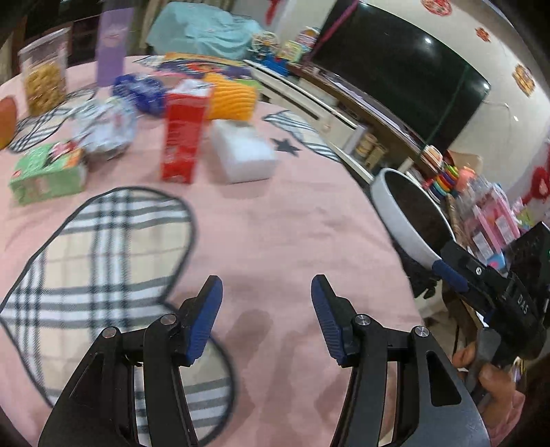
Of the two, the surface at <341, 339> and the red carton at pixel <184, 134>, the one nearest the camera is the surface at <341, 339>.
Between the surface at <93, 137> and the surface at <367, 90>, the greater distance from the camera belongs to the surface at <367, 90>.
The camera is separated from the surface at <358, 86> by 1133 mm.
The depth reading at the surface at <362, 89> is 1124 mm.
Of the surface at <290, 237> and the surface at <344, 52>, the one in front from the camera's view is the surface at <290, 237>.
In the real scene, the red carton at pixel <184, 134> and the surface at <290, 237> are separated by 124 mm, point to point.
